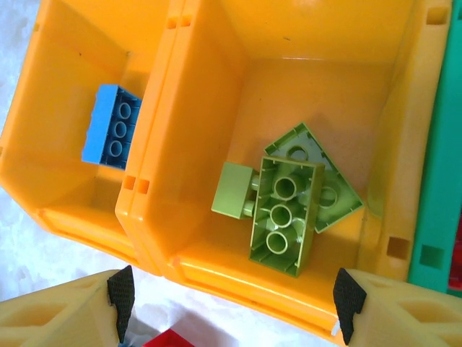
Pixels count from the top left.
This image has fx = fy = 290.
**Question:** Is the gripper currently to the right of the blue brick at pixel (x=112, y=134), so that it must move left?
[1] Yes
[2] No
**Answer:** 1

**Question:** remaining gripper advance to the lime legos at pixel (x=285, y=217)?
[1] 68 mm
[2] 311 mm
[3] 145 mm
[4] 664 mm
**Answer:** 1

**Question:** Gripper needs to face the green bin at pixel (x=433, y=210). What's the shift across and up/down?
[1] right 68 mm, up 20 mm
[2] left 68 mm, up 20 mm
[3] right 68 mm, down 20 mm
[4] left 68 mm, down 20 mm
**Answer:** 1

**Question:** How far ahead of the fingertips, along the approach axis, is the green bin at pixel (x=433, y=210)?
**Answer:** 12 mm

**Question:** Which way to the lime legos at pixel (x=285, y=217) from the tool tip, left or right?
[1] right
[2] left
**Answer:** 1

**Question:** How far must you still advance to be level with the blue brick at pixel (x=112, y=134)?
[1] 626 mm
[2] 307 mm
[3] 151 mm
[4] 74 mm
**Answer:** 3

